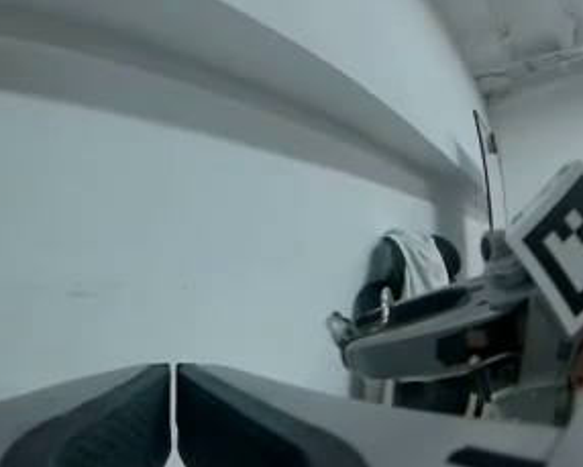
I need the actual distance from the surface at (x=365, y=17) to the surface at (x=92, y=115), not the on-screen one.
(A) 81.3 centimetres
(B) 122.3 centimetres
A
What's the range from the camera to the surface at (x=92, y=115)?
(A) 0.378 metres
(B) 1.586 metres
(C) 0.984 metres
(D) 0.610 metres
A
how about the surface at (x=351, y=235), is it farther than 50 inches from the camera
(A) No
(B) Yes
A
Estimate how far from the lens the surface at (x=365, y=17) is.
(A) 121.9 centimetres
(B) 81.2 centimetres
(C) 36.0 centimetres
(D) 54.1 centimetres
B
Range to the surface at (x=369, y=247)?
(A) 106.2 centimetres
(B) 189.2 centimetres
A
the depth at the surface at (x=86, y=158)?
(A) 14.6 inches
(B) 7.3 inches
A
